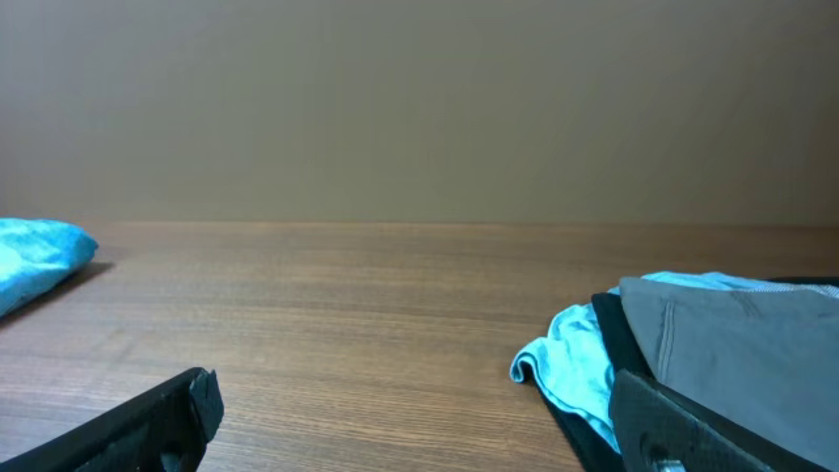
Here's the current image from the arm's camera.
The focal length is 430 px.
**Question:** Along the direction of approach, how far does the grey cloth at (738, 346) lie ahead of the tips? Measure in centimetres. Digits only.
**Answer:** 18.7

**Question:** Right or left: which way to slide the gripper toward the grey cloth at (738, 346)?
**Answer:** right

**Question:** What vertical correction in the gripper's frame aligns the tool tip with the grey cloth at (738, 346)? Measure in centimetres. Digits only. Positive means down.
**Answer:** 14.0

